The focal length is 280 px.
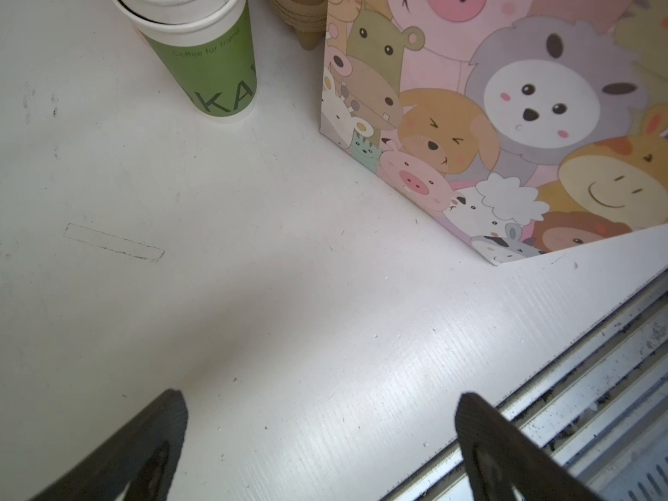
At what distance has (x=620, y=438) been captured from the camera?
0.249m

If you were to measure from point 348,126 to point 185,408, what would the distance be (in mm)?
214

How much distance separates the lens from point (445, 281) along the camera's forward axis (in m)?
0.262

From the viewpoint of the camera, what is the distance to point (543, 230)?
193mm

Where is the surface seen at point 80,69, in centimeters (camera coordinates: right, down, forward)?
(-25.4, -16.9, 26.9)

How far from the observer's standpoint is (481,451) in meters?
0.082

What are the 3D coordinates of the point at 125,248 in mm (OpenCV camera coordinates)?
(-187, -2, 242)

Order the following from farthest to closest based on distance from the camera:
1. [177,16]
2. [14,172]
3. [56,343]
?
1. [14,172]
2. [56,343]
3. [177,16]

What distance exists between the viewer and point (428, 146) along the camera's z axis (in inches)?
7.71

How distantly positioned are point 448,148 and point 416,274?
0.367ft

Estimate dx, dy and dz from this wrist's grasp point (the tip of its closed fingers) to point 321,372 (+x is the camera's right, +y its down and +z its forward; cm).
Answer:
(-0.6, 4.6, 14.5)

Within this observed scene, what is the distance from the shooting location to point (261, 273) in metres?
0.249

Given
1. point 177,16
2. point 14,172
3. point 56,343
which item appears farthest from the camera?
point 14,172

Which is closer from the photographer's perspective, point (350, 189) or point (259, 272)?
point (259, 272)

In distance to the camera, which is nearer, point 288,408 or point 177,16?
point 177,16

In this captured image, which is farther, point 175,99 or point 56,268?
point 175,99

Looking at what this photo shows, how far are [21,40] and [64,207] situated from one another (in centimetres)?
17.8

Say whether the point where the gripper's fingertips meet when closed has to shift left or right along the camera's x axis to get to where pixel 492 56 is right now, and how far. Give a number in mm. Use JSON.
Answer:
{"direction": "right", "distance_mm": 78}

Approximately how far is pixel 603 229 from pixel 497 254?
8.2cm

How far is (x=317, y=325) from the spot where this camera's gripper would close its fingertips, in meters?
0.152

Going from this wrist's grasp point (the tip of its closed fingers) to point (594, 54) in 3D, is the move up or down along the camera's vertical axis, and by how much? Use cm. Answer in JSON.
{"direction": "up", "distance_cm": 12.2}

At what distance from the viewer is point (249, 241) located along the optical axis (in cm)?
25.3

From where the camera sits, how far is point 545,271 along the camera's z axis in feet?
0.896

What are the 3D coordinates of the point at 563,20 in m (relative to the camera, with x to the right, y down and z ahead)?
(0.088, -0.083, 0.111)

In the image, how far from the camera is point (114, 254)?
240 millimetres

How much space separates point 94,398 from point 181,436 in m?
0.199

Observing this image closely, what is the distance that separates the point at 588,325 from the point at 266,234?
1.005 feet
